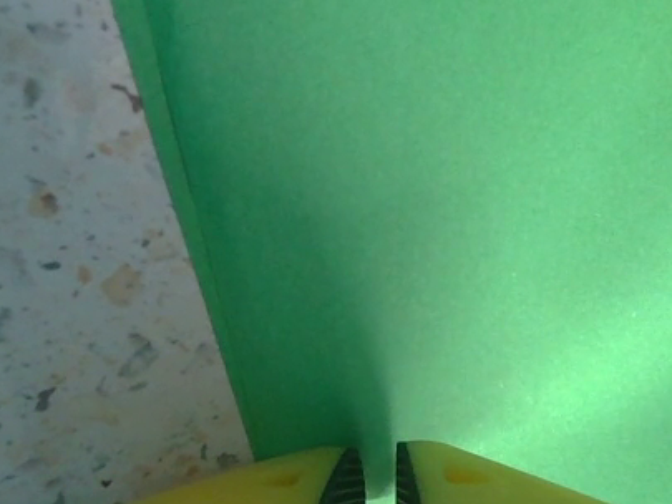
What's nearer the camera in this picture, the spot at pixel (598, 433) or the spot at pixel (170, 131)? Answer in a sentence.
Of the spot at pixel (170, 131) and the spot at pixel (598, 433), the one nearer the lens is the spot at pixel (170, 131).
What depth does the camera see the sheet near (491, 168) at, in inches? Answer in a sentence.
The distance from the camera to the sheet near (491, 168) comes out to 3.3 inches.
Which has the larger distance to the camera, the spot at pixel (623, 57) or the spot at pixel (661, 473)? Answer in a sentence.
Between the spot at pixel (661, 473) and the spot at pixel (623, 57), the one that lies farther from the camera is the spot at pixel (661, 473).
